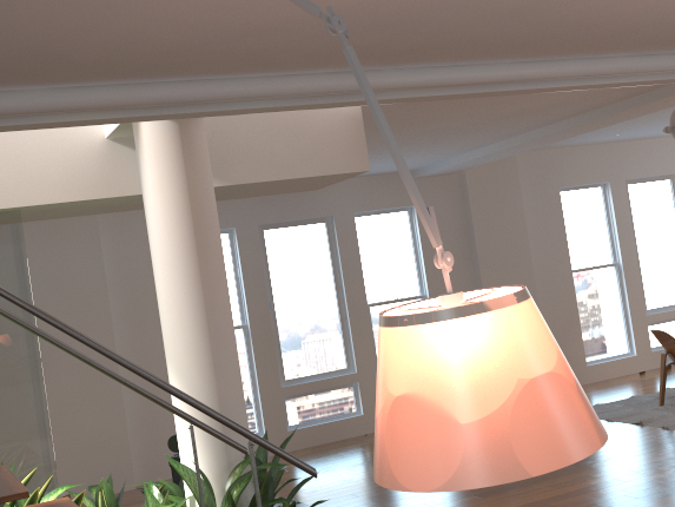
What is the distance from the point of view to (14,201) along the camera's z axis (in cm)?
532

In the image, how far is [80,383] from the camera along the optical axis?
32.5 feet

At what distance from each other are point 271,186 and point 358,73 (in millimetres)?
4754

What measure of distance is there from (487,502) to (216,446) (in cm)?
297

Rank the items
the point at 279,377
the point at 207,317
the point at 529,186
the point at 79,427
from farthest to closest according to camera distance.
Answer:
the point at 529,186 → the point at 279,377 → the point at 79,427 → the point at 207,317

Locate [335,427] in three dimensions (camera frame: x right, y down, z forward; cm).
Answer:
(-2, 181, 1092)

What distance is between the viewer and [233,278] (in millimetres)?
10758

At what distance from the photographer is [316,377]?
10.9 meters

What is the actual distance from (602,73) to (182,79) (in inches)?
61.6

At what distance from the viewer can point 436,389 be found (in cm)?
143

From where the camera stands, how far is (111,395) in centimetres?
998

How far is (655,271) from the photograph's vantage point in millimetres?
12729

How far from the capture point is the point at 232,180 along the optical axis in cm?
575

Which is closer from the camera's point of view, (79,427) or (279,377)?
(79,427)

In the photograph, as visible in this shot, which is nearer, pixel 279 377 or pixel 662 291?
pixel 279 377

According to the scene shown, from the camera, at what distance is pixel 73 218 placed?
998 centimetres

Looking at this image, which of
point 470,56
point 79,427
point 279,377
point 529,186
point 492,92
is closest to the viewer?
point 470,56

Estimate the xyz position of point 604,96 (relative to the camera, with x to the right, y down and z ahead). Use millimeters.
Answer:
(1965, -1156, 7546)

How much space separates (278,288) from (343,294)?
713 millimetres

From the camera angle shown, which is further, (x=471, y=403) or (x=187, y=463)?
(x=187, y=463)

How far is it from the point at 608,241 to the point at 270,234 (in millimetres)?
4317

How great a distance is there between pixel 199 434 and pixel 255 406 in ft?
19.6

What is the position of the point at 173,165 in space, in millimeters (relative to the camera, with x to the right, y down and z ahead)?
(-739, -398, 4794)
